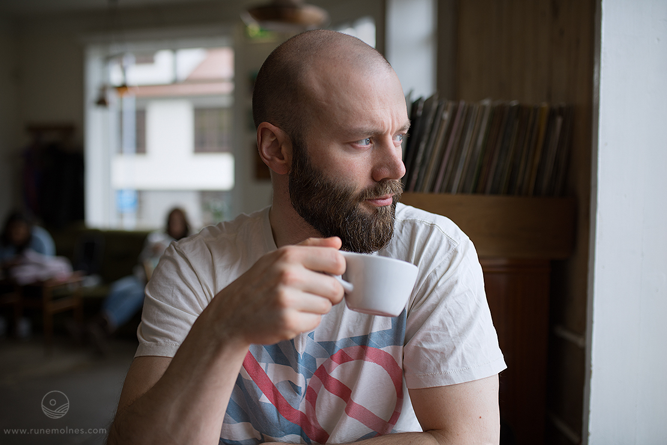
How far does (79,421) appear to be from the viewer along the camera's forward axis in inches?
107

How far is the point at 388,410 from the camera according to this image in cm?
94

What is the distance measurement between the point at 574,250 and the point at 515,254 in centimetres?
20

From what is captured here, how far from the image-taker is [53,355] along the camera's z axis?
4055 millimetres

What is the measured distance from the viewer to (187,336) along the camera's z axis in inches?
28.2

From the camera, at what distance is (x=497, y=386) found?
0.87 m

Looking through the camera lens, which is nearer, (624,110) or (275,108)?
(275,108)

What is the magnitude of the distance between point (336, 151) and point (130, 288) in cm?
400

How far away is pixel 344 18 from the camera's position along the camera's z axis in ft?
15.1

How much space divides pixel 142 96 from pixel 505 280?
588cm

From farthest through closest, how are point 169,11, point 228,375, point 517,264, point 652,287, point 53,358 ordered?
point 169,11, point 53,358, point 517,264, point 652,287, point 228,375

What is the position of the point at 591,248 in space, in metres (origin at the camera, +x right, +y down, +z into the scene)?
(0.73, 0.07, 1.32)

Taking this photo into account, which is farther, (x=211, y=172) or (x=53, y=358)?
(x=211, y=172)

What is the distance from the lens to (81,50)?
608 cm

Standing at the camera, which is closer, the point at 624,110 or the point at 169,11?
the point at 624,110

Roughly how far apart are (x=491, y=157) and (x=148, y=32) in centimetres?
550

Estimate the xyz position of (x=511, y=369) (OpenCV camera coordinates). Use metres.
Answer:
(0.62, 0.51, 1.63)

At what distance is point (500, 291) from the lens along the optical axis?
1611 mm

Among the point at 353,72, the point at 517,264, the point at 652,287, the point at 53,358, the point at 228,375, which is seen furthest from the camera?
the point at 53,358

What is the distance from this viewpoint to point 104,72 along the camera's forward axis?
6.12m

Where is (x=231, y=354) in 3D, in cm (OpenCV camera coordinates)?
(-15, 20, 69)

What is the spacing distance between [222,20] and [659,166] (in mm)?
5277

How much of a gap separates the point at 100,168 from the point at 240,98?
2.29m
